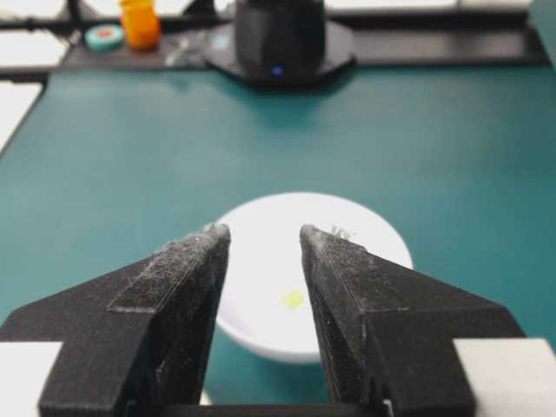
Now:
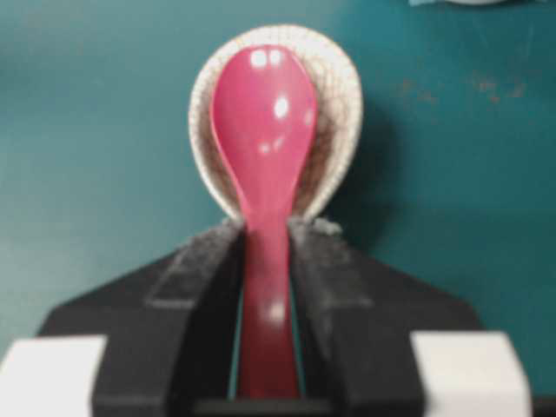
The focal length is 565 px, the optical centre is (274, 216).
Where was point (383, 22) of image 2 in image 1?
[244, 367]
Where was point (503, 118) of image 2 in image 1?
out of view
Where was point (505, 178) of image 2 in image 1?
out of view
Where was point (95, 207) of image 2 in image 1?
out of view
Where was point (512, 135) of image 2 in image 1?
out of view
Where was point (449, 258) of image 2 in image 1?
out of view
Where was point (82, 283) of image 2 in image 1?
out of view
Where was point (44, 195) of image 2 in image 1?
out of view
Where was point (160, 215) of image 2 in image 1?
out of view
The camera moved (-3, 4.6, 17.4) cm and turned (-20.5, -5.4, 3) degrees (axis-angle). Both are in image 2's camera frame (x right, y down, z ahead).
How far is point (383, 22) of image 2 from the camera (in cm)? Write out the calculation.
Same point in image 1: (244, 367)
Lens distortion: small
Without the rotation = (244, 367) rotated by (20.5, 5.4, -3) degrees = (300, 161)
Disparity in y = 161 - 22 = 139 px
Pixels from centre = 161 - 216 = -55 px
Depth = (focal length * move down - pixels from centre * move ahead) / disparity = (565 * 4.6 - (-55) * 17.4) / 139 = (2599 - (-957)) / 139 = 3556 / 139 = 25.6 cm
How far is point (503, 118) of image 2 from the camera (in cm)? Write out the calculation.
Same point in image 1: out of view, so can't triangulate
Estimated depth ~ 22.2 cm
